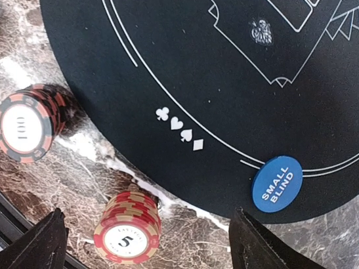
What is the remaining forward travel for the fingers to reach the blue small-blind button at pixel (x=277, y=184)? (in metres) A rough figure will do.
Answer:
0.05 m
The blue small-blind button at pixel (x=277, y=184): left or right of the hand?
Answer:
Right
